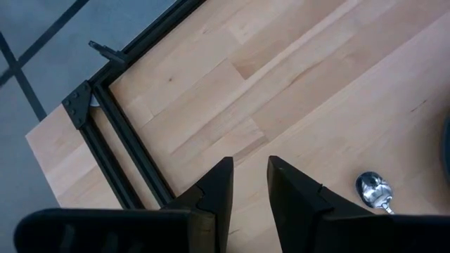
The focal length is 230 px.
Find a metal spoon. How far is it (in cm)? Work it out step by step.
Position in the image: (374, 190)
Endpoints: (359, 176), (389, 206)
Span in pixels = sqrt((389 - 359)^2 + (206 - 176)^2) = 42 px
Physical span ≈ 5.1 cm
Depth = focal length * physical span / span in pixels = 230 * 5.1 / 42 = 27.9 cm
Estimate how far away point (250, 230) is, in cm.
32.3
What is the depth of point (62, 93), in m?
1.45
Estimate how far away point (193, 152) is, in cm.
35.2
